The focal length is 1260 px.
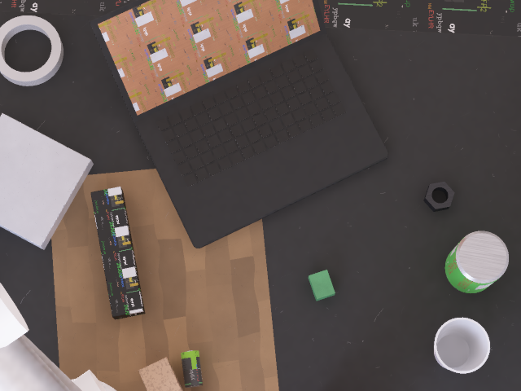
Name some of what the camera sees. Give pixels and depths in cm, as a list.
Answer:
- box (36, 181): 185.1 cm
- nut (444, 190): 186.7 cm

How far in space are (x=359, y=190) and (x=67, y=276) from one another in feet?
1.478

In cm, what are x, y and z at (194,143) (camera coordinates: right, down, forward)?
(-9.8, -7.7, 188.3)

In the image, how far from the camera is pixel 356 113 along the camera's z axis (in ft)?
6.214

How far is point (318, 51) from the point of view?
6.281ft

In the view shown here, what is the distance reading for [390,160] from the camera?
1892 millimetres

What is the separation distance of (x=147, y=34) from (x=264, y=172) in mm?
268

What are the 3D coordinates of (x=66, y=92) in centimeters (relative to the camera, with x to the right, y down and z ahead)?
(-29.4, -15.6, 191.2)

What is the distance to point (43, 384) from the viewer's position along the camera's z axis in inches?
50.77

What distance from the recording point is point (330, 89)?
190.1cm

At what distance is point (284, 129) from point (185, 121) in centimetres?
14.9

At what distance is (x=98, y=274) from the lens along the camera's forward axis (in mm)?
1853

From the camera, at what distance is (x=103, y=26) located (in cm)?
176.2

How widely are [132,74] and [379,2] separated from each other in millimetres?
918

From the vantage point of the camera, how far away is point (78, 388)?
1611 millimetres
